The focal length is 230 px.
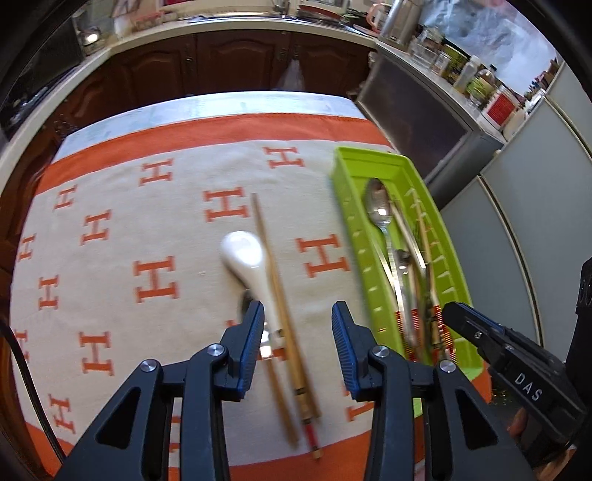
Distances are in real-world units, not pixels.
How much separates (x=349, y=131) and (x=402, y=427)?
1.360ft

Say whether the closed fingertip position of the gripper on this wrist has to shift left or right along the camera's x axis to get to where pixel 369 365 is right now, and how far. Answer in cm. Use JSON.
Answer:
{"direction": "right", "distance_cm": 2.9}

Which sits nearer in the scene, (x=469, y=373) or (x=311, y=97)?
(x=469, y=373)

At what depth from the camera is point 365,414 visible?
175 millimetres

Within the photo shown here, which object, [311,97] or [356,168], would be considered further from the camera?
[311,97]

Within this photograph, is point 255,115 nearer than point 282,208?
No

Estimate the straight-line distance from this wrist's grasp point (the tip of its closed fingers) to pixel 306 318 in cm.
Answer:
8.6

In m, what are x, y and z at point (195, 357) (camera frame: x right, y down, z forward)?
(-0.037, 0.039, 0.072)

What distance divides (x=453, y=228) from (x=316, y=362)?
0.643 metres

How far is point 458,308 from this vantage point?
0.135m

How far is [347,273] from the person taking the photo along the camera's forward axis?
0.783 feet

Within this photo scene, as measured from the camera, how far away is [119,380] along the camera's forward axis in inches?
5.70

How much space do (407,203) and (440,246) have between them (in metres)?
0.083

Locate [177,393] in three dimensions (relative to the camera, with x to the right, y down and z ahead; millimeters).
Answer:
(-44, 53, 65)

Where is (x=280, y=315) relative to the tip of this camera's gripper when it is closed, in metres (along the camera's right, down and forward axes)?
(-0.013, 0.023, 0.070)

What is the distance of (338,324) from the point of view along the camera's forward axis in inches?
4.18

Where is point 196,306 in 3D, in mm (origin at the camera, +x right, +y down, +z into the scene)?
(-92, 52, 196)

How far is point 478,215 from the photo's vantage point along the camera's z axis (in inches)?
19.02

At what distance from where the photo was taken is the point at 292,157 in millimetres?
301

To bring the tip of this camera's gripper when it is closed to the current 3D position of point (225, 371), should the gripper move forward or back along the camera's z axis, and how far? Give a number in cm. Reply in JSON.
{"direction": "back", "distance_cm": 5.8}

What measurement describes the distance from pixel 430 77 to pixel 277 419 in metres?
0.925

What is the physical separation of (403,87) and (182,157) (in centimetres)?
81.8

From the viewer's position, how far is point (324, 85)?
84.4 cm

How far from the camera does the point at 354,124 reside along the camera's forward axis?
0.374 m

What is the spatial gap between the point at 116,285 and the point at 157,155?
0.629 feet

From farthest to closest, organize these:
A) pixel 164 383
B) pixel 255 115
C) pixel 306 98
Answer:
pixel 306 98 > pixel 255 115 > pixel 164 383

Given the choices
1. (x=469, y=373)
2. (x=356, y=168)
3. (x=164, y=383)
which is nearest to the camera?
(x=164, y=383)
